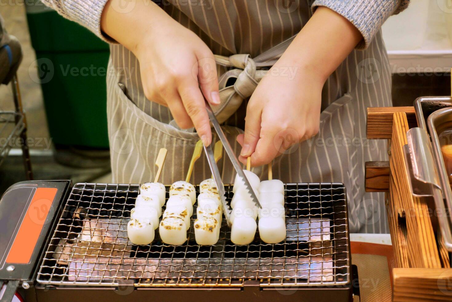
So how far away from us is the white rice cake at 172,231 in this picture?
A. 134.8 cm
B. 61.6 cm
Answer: B
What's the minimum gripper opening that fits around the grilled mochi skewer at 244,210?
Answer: 2.4 cm
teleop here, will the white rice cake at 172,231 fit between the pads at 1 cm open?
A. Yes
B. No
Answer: B
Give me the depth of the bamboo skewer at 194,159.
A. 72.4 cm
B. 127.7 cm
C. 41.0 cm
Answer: A
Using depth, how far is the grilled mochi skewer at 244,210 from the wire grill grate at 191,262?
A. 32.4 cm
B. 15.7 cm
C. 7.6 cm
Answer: C
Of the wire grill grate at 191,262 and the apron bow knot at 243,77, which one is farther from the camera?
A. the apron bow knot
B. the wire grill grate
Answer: A
